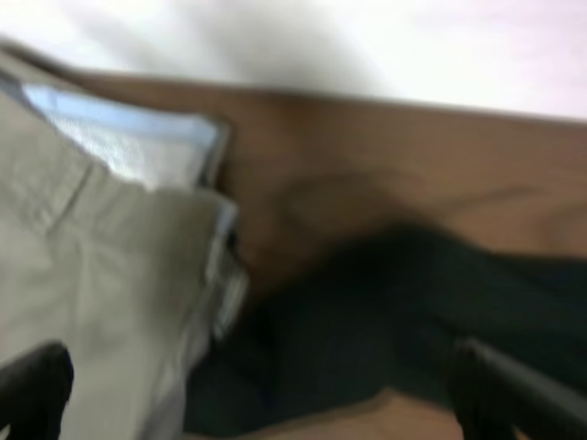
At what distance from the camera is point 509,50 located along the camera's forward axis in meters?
0.28

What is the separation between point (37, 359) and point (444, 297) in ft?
0.86

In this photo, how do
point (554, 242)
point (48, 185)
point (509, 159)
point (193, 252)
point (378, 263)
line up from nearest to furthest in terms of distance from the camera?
point (193, 252), point (48, 185), point (378, 263), point (554, 242), point (509, 159)

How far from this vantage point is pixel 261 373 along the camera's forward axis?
254 millimetres

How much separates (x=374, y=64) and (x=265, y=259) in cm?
16.5

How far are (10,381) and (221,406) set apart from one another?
19.6cm

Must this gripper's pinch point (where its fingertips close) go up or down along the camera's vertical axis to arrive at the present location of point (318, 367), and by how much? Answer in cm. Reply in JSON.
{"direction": "down", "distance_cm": 6.2}

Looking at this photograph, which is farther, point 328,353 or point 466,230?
point 466,230

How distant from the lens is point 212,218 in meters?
0.21

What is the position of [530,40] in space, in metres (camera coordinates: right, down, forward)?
(0.155, -0.118, 0.273)

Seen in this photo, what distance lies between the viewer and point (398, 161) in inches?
12.60

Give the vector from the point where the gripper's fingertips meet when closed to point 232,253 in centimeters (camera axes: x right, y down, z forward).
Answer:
(-2.6, -1.5, 12.9)

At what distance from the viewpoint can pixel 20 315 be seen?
0.20 meters

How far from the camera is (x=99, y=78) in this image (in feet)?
1.03

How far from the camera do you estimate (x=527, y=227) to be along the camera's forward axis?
313 millimetres

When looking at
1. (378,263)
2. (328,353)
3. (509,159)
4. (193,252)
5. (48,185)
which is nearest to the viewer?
(193,252)

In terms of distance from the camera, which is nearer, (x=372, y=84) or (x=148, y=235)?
(x=148, y=235)

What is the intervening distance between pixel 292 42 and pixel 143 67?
0.12m

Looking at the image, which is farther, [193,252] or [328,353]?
[328,353]

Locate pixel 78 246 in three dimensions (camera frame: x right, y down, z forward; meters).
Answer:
(-0.123, 0.015, 0.217)

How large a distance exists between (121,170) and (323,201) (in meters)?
0.14

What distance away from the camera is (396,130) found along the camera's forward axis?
330mm

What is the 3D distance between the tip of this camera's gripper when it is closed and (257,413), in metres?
0.17

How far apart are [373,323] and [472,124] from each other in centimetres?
18.8

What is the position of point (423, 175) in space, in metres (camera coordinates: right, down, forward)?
(0.101, -0.035, 0.318)

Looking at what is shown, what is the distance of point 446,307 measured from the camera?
0.28 metres

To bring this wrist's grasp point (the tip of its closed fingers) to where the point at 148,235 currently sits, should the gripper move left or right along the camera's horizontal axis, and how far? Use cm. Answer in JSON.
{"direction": "left", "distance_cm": 7.0}
